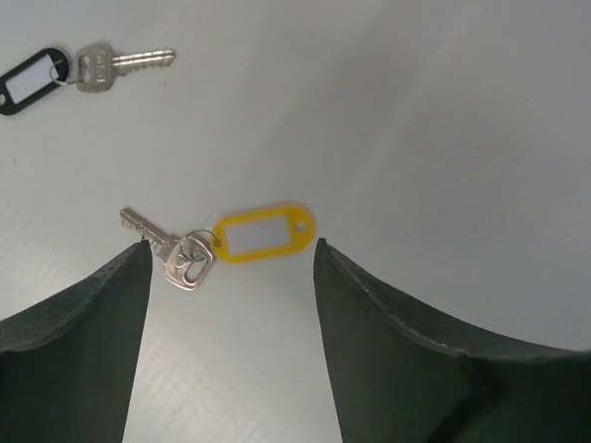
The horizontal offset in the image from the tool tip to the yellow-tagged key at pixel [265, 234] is 16 mm to the right.
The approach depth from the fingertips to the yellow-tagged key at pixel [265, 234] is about 37 mm.
